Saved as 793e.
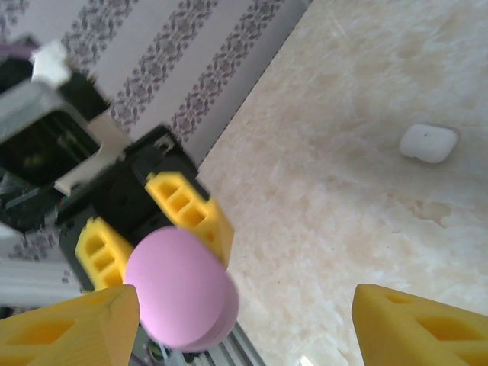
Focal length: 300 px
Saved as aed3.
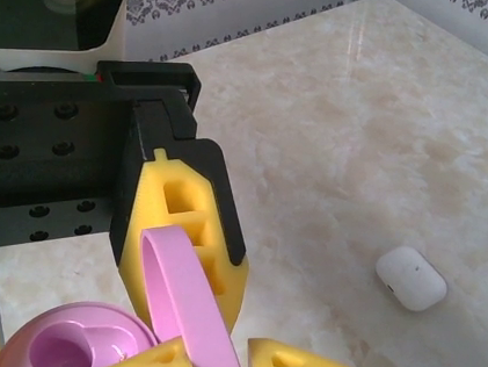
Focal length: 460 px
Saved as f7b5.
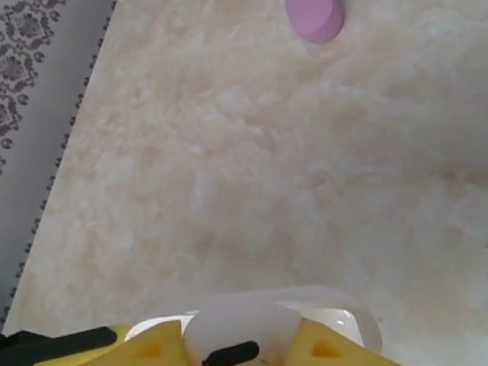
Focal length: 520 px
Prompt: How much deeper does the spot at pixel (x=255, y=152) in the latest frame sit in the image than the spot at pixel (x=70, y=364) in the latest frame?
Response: Relative to the camera, the spot at pixel (x=255, y=152) in the latest frame is deeper than the spot at pixel (x=70, y=364) in the latest frame by 11.7 inches.

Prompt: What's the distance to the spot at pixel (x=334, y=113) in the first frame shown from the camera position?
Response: The distance between the lens and the spot at pixel (x=334, y=113) in the first frame shown is 20.5 inches.

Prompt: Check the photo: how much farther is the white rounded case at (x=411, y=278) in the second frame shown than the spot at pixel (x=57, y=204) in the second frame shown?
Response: Relative to the camera, the white rounded case at (x=411, y=278) in the second frame shown is deeper than the spot at pixel (x=57, y=204) in the second frame shown by 10.2 inches.

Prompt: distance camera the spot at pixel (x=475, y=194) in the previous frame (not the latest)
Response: The distance from the camera to the spot at pixel (x=475, y=194) in the previous frame (not the latest) is 19.6 inches.

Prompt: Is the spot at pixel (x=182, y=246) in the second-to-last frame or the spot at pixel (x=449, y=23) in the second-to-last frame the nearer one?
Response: Out of the spot at pixel (x=182, y=246) in the second-to-last frame and the spot at pixel (x=449, y=23) in the second-to-last frame, closest to the camera is the spot at pixel (x=182, y=246) in the second-to-last frame.

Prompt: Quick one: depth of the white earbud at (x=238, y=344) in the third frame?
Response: The distance from the camera to the white earbud at (x=238, y=344) in the third frame is 3.4 inches.

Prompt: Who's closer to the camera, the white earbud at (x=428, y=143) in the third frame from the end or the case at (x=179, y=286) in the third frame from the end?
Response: Weighing the white earbud at (x=428, y=143) in the third frame from the end against the case at (x=179, y=286) in the third frame from the end for camera distance, the nearer is the case.

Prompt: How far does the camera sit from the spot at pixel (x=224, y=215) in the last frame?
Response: Relative to the camera, the spot at pixel (x=224, y=215) in the last frame sits at a depth of 17.5 inches.

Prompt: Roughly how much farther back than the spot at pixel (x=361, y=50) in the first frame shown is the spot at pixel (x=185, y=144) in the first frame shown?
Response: From the camera, the spot at pixel (x=185, y=144) in the first frame shown is more distant than the spot at pixel (x=361, y=50) in the first frame shown by 9.5 inches.

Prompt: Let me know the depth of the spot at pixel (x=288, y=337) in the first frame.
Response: The camera is separated from the spot at pixel (x=288, y=337) in the first frame by 15.4 inches.

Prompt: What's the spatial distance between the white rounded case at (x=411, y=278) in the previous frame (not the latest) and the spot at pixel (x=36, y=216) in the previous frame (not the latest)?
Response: distance from the white rounded case at (x=411, y=278) in the previous frame (not the latest) to the spot at pixel (x=36, y=216) in the previous frame (not the latest) is roughly 13.7 inches

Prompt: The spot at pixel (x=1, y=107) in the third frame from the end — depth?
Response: The distance from the camera to the spot at pixel (x=1, y=107) in the third frame from the end is 5.1 inches.

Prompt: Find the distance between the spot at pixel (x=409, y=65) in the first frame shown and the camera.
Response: The spot at pixel (x=409, y=65) in the first frame shown has a depth from the camera of 17.9 inches.

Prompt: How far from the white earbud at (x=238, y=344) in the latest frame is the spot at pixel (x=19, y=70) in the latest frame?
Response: The vector from the spot at pixel (x=19, y=70) in the latest frame to the white earbud at (x=238, y=344) in the latest frame has a length of 25.7 inches.

